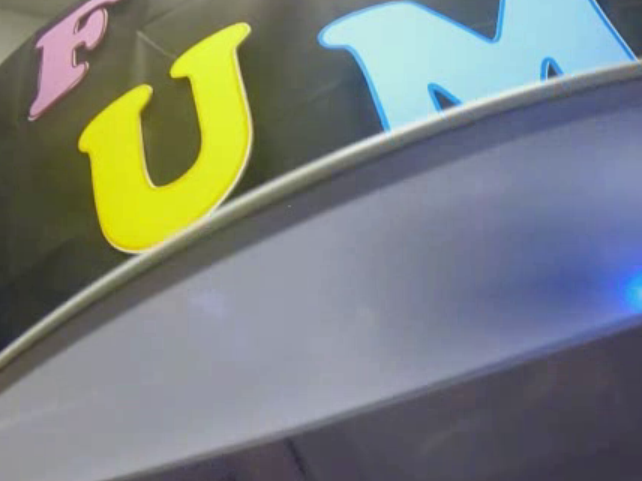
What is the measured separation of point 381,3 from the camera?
55.7 centimetres

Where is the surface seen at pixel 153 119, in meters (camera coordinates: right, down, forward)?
(-0.244, -0.208, 0.658)

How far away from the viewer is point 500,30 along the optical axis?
489 mm

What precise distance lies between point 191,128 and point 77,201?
0.223m

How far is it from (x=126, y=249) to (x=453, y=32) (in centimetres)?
48.6

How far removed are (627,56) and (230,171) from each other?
18.13 inches

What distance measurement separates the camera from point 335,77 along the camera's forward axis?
0.549m

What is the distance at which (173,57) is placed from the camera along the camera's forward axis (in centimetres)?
68.6

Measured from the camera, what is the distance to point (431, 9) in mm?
529

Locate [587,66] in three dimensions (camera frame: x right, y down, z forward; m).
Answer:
(0.253, -0.232, 0.442)

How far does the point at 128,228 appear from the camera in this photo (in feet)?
2.048

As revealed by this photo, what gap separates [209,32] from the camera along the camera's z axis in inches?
26.42

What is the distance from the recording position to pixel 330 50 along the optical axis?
56.3 cm

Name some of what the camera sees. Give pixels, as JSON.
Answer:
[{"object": "open microwave", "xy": [452, 304]}]
